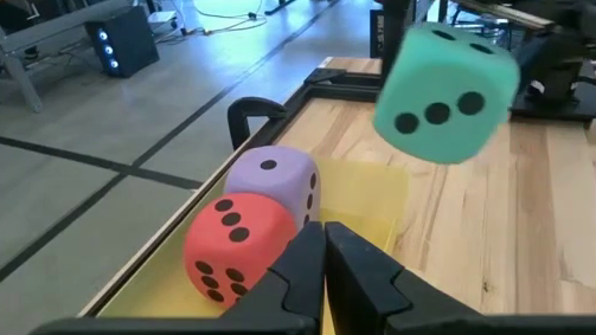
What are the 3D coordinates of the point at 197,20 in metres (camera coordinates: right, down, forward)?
(-1.188, -1.729, 4.495)

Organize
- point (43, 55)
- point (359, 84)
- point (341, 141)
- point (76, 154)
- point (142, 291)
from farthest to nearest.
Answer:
1. point (43, 55)
2. point (76, 154)
3. point (359, 84)
4. point (341, 141)
5. point (142, 291)

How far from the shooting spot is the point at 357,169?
0.482 meters

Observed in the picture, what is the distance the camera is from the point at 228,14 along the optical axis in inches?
178.53

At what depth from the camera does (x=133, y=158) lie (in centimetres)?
227.3

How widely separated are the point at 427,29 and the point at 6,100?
4026 mm

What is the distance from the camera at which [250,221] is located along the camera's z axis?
31.9cm

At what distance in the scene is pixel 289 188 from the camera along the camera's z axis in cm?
36.3

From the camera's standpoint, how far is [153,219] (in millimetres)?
1790

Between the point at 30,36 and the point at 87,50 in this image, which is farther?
the point at 87,50

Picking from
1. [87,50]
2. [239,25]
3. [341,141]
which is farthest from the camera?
[239,25]

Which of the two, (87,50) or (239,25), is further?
(239,25)

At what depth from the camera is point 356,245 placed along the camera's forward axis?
8.8 cm

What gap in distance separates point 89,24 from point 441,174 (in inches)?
141.52

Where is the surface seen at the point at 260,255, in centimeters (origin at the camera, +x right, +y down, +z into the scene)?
(-3.0, 6.9, 30.0)

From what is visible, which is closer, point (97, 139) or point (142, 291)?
point (142, 291)

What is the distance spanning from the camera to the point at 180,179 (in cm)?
203.1

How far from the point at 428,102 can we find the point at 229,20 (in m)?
4.516

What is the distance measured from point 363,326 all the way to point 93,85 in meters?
3.799

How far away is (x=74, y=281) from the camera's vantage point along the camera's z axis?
153.2 centimetres

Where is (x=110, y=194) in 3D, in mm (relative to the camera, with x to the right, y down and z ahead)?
(-984, 143, 1992)

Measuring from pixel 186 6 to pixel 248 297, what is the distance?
219.11 inches

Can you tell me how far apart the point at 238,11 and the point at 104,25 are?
6.014 ft
